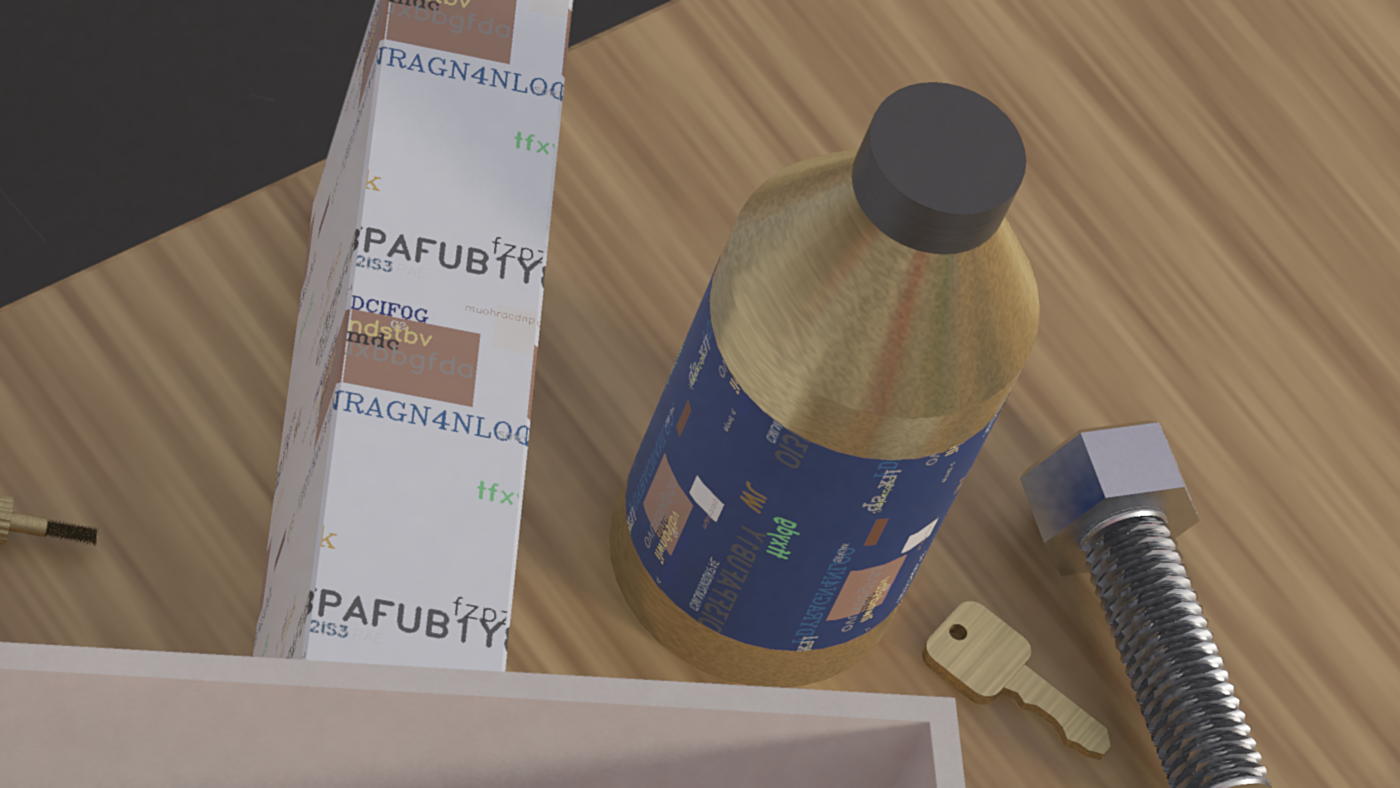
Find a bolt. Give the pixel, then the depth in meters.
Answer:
(1146, 593), 1.074 meters

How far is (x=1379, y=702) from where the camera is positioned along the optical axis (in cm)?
110.0

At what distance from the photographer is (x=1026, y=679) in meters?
1.078

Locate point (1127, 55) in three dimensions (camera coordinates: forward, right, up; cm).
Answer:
(118.3, 9.7, 7.6)

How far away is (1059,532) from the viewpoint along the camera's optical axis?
3.547 feet

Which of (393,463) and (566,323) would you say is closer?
(393,463)

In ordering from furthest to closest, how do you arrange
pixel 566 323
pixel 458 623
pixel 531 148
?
pixel 566 323, pixel 531 148, pixel 458 623

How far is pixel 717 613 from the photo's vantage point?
1.048m

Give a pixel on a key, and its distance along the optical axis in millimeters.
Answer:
[1006, 673], 1077 millimeters

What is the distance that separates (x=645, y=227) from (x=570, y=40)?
1142 millimetres

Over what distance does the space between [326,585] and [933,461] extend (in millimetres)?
127

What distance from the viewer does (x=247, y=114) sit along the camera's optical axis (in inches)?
86.43

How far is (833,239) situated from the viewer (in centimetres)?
97.7

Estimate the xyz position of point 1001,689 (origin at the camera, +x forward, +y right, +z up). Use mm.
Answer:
(1075, 62, -61)

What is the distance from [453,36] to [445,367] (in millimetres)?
78

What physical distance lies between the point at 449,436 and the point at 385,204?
53 millimetres

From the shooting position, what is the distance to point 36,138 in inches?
85.14

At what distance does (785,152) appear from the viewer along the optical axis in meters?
1.144

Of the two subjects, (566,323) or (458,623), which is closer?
(458,623)
